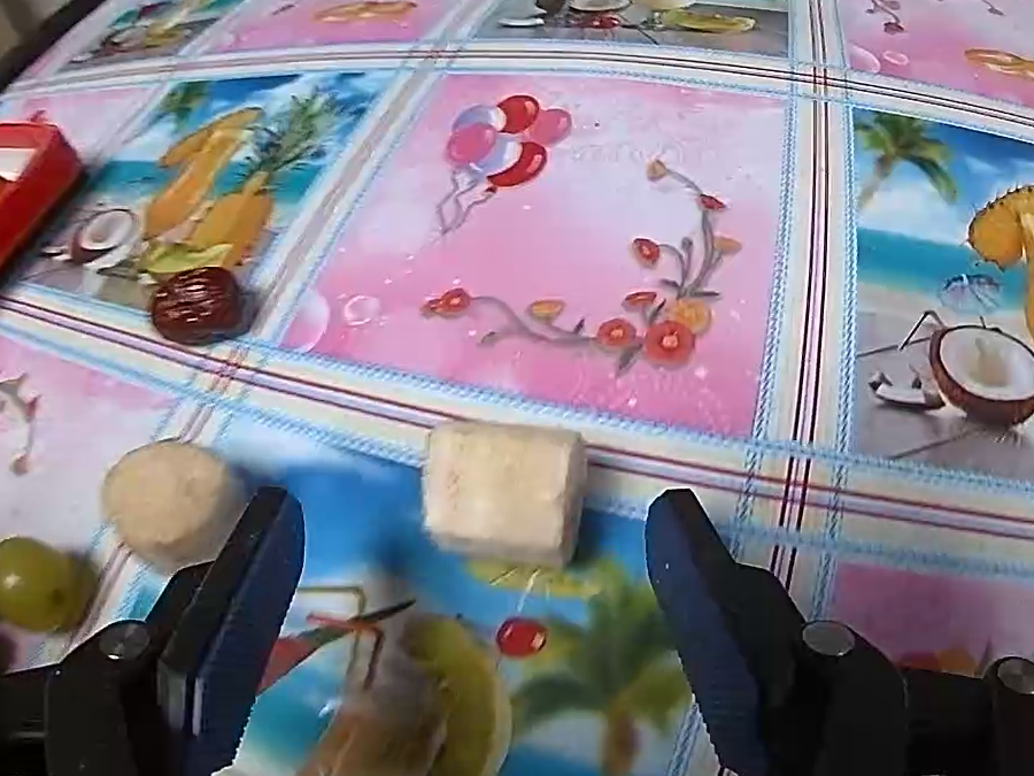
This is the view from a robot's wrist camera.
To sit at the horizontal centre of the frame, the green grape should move right.
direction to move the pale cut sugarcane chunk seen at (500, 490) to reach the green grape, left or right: left
